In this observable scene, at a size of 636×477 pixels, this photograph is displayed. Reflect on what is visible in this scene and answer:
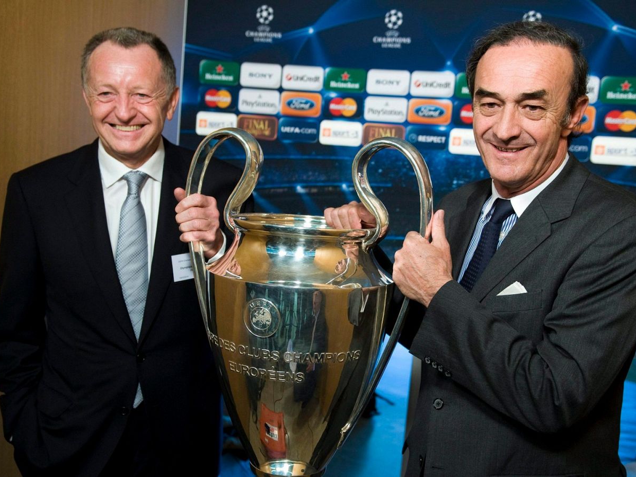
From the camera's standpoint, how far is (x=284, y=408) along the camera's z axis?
106cm

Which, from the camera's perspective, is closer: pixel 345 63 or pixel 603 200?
pixel 603 200

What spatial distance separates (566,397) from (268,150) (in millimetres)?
2395

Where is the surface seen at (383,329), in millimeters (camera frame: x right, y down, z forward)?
(106, 148, 1106)

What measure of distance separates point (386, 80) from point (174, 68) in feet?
5.15

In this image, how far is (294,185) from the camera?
3.29 meters

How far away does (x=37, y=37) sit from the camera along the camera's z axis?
2570mm

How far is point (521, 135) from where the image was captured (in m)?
1.32

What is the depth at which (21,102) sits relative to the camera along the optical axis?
250 cm

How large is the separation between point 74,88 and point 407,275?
2104 mm

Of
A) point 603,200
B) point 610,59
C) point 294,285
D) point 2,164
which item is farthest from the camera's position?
point 610,59

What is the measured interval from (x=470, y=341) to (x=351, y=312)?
0.26 meters

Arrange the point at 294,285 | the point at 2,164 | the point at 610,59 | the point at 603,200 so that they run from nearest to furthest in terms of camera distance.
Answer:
the point at 294,285 → the point at 603,200 → the point at 2,164 → the point at 610,59

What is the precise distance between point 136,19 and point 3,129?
1.06m

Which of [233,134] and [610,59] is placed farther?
[610,59]

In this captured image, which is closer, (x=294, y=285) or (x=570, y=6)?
(x=294, y=285)

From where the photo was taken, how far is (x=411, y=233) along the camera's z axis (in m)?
1.17

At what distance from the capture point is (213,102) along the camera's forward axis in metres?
3.40

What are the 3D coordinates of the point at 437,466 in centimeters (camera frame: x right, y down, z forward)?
(23, 44, 131)

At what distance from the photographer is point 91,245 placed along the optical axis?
63.6 inches

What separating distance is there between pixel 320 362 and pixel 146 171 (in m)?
0.87

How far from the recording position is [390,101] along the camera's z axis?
3157 millimetres

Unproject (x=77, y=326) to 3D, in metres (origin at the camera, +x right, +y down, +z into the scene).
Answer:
(-0.57, 0.21, 1.62)
